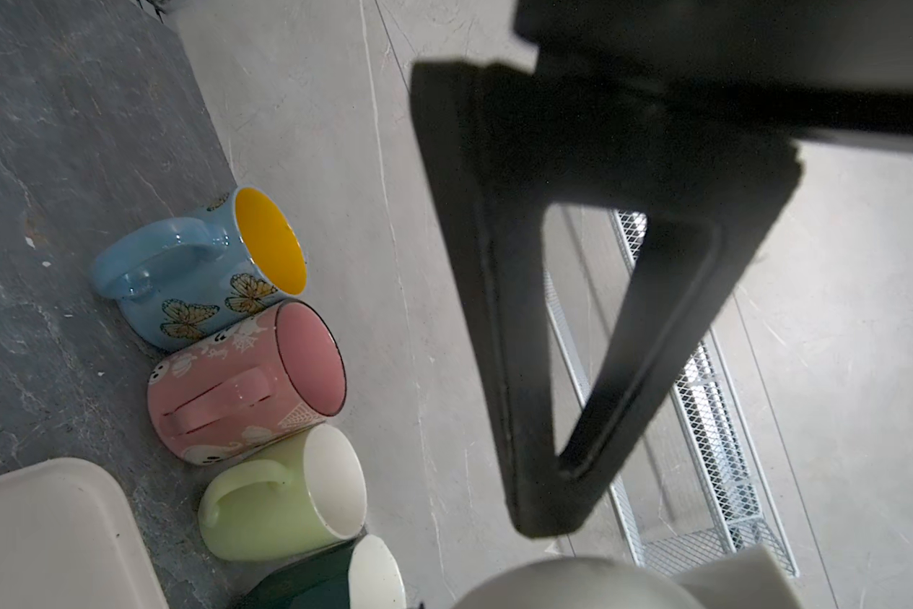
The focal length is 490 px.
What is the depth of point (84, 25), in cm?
42.3
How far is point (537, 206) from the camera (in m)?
0.068
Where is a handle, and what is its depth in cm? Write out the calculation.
Position in the image: (120, 273)
Opposite edges: (94, 287), (209, 223)
Size in pixels = √((209 − 94)² + (287 − 223)²) = 132 px
Real size ≈ 7.9 cm
Distance = focal length × real size ÷ size in pixels = 490 × 7.9 ÷ 132 = 29.3 cm
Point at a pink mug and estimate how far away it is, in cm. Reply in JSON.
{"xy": [255, 381], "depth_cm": 29.5}
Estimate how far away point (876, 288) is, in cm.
49.7
